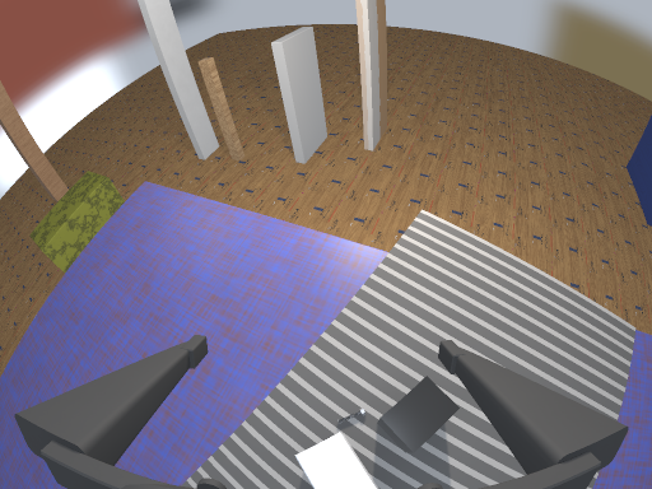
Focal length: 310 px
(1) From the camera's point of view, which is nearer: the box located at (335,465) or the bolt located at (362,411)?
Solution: The box is closest.
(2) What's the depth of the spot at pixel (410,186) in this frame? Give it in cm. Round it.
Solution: 143 cm, roughly.
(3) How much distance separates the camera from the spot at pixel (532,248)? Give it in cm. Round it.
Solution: Roughly 113 cm from the viewpoint.
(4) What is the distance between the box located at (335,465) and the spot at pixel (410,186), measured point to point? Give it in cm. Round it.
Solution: 138 cm
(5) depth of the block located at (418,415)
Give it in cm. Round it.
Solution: 20 cm.
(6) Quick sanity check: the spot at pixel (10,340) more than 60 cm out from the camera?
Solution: Yes
